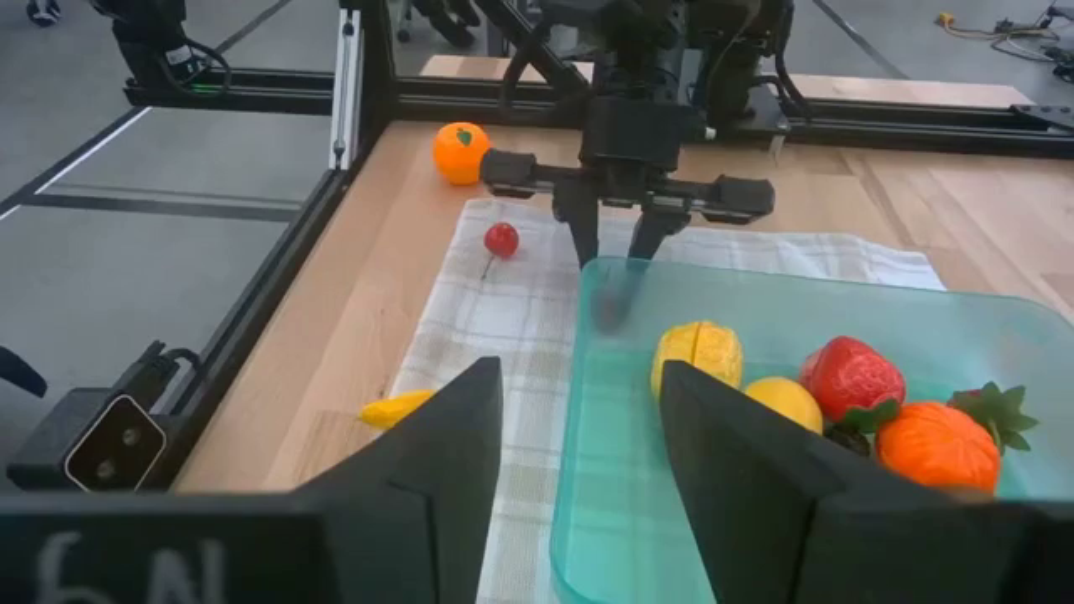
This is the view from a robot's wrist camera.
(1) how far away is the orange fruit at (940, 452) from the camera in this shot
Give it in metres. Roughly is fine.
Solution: Maybe 0.25 metres.
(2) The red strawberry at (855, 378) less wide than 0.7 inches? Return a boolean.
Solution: false
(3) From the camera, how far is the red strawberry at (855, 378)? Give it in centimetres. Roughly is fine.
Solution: Looks like 27 centimetres.
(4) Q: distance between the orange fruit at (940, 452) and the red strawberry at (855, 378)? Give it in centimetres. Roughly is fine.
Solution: Somewhere around 5 centimetres.
